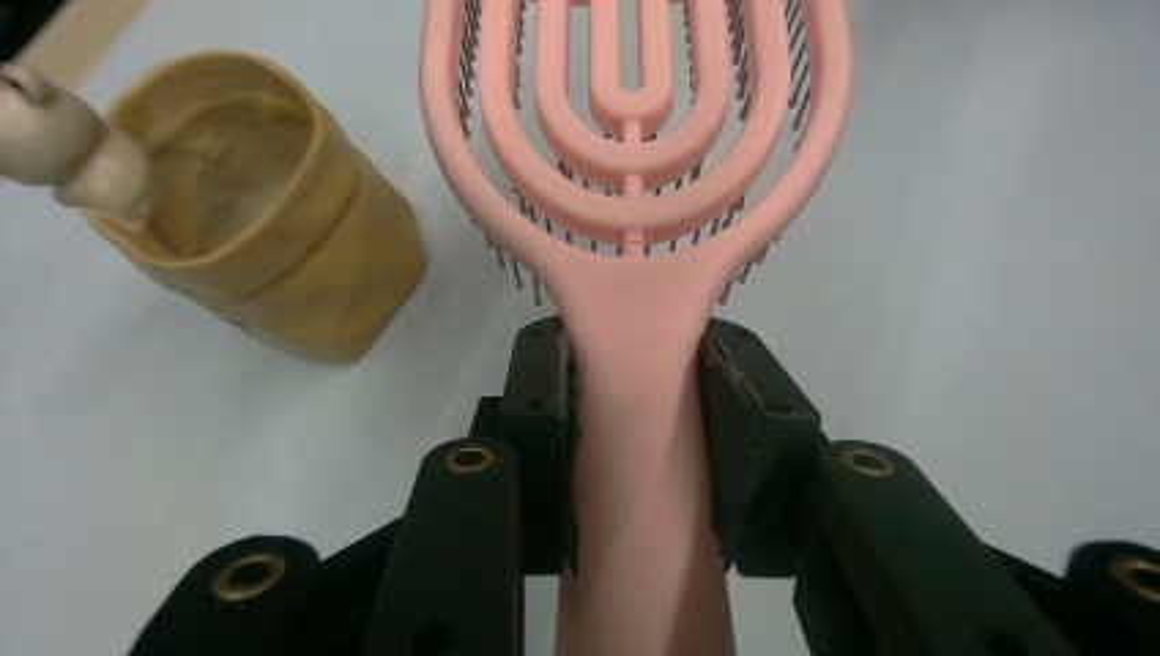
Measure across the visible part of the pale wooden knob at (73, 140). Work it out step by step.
Actual size ≈ 2.3 cm
Endpoints: (52, 190), (88, 107)
Apparent size = √((88 - 52)² + (190 - 107)²) = 90 px
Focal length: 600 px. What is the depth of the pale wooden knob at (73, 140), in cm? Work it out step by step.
Depth = focal length · actual size / apparent size = 600 · 2.3 / 90 = 15.3 cm
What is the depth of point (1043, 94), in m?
0.22
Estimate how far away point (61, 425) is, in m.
0.23
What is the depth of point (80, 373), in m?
0.23
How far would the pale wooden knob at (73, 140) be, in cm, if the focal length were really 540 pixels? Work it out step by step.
Depth = focal length · actual size / apparent size = 540 · 2.3 / 90 = 13.8 cm
